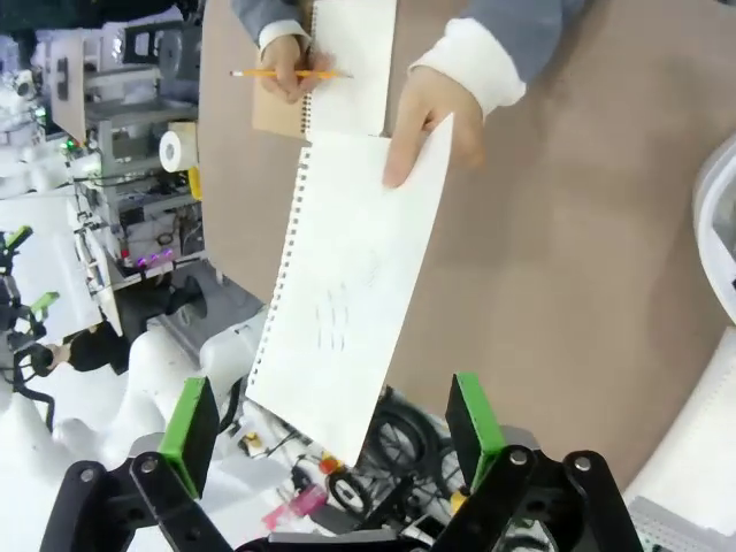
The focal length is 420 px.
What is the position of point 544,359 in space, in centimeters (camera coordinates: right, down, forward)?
(20.1, 8.4, 44.7)

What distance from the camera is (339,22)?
0.47 meters

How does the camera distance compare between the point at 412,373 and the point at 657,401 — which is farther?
the point at 412,373

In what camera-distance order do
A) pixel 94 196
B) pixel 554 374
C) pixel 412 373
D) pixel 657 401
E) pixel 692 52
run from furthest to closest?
pixel 94 196, pixel 412 373, pixel 554 374, pixel 657 401, pixel 692 52

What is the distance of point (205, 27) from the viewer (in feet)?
2.19

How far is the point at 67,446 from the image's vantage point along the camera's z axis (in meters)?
0.70

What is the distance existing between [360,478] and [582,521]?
41.40 inches

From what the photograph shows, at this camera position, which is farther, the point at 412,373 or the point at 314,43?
the point at 412,373

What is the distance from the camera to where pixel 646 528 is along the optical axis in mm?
369

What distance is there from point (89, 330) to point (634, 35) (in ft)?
10.54

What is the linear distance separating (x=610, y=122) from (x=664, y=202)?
8.8 centimetres

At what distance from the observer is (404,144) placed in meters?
0.27

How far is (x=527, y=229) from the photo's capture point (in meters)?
0.41

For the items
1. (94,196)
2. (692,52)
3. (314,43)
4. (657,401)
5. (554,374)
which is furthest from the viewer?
(94,196)

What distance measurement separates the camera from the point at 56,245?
188.9 centimetres

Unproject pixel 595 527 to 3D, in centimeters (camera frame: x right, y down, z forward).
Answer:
(4.9, 5.2, 7.1)

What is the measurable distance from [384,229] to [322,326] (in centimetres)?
7.6

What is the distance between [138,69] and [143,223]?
1281 mm

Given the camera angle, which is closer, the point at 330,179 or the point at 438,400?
the point at 330,179

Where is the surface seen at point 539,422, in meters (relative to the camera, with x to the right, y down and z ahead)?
(0.213, 0.171, 0.475)

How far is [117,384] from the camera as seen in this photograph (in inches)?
112.79

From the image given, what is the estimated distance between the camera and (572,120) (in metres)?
0.34

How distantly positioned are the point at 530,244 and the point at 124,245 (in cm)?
302.4
